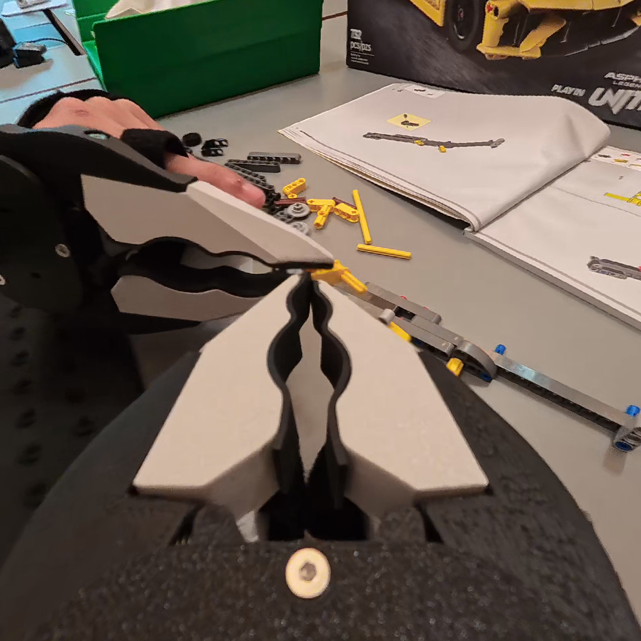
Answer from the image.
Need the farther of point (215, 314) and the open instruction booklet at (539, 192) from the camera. Farther: the open instruction booklet at (539, 192)
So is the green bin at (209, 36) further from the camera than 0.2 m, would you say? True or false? true
